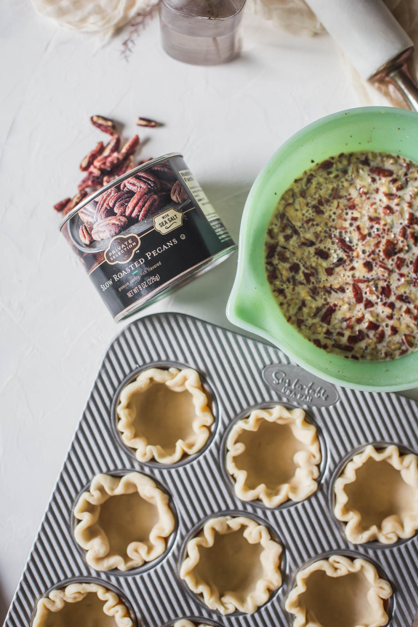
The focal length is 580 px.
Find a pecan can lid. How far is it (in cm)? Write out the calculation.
Pixel: (116, 182)
Endpoints: (58, 226), (178, 152)
Size in pixels = sqrt((178 - 58)**2 + (226 - 152)**2) = 141 px
Physical size ~ 9.3 cm
Depth = focal length * physical size / size in pixels = 580 * 9.3 / 141 = 38.3 cm
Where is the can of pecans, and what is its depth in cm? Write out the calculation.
Pixel: (146, 234)
Endpoints: (86, 269), (207, 199)
Size in pixels = sqrt((207 - 86)**2 + (269 - 199)**2) = 140 px
Physical size ~ 9.4 cm
Depth = focal length * physical size / size in pixels = 580 * 9.4 / 140 = 38.9 cm
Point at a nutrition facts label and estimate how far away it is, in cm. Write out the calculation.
Pixel: (205, 205)
Endpoints: (183, 170), (226, 239)
Size in pixels = sqrt((226 - 183)**2 + (239 - 170)**2) = 81 px
Physical size ~ 5.8 cm
Depth = focal length * physical size / size in pixels = 580 * 5.8 / 81 = 41.5 cm
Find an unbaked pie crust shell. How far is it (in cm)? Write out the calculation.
Pixel: (262, 565)
Endpoints: (193, 537), (272, 590)
Size in pixels = sqrt((272 - 193)**2 + (590 - 537)**2) = 95 px
Physical size ~ 7.2 cm
Depth = focal length * physical size / size in pixels = 580 * 7.2 / 95 = 44.0 cm
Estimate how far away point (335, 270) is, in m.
0.411
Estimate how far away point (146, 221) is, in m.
0.382
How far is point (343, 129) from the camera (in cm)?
40.4
